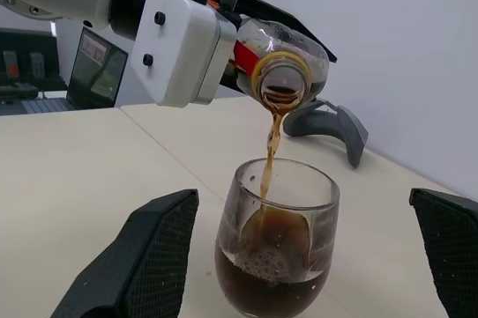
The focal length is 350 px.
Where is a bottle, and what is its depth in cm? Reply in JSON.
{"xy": [283, 66], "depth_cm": 16.1}
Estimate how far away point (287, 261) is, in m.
0.17
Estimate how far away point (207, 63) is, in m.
0.15
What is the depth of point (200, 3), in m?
0.15
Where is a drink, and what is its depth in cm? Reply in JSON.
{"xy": [272, 273], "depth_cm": 16.7}
